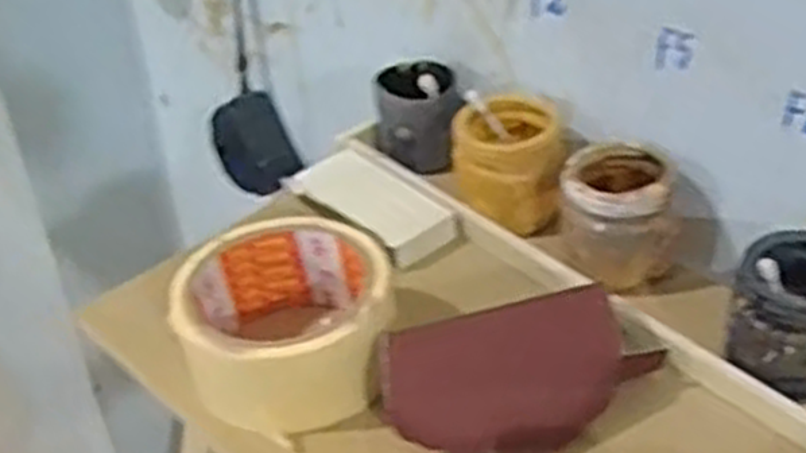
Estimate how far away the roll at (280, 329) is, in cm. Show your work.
Edge pixels: (167, 311), (394, 311)
Real size ≈ 10.2 cm
Size in pixels = 394 - 167 = 227 px
Focal length ≈ 1050 px
Depth = focal length · real size / size in pixels = 1050 · 10.2 / 227 = 47.2 cm
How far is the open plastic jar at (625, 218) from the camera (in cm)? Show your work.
Edge pixels: (618, 141), (618, 294)
Real size ≈ 7.5 cm
Size in pixels = 294 - 141 = 153 px
Depth = focal length · real size / size in pixels = 1050 · 7.5 / 153 = 51.5 cm
